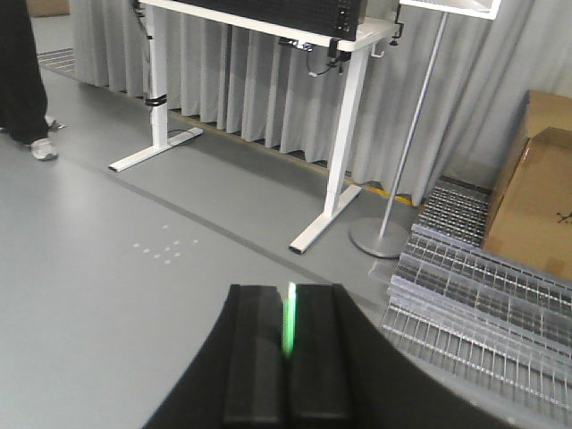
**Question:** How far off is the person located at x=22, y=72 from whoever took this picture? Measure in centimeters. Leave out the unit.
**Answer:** 205.5

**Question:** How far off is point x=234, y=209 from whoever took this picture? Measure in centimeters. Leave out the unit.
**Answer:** 201.7

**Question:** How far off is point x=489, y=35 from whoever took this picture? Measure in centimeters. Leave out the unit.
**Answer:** 181.5

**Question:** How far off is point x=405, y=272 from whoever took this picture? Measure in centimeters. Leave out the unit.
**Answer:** 157.8

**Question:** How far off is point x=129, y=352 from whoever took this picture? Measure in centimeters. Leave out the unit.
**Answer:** 131.8

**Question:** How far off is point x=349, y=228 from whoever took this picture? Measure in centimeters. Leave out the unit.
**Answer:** 198.1

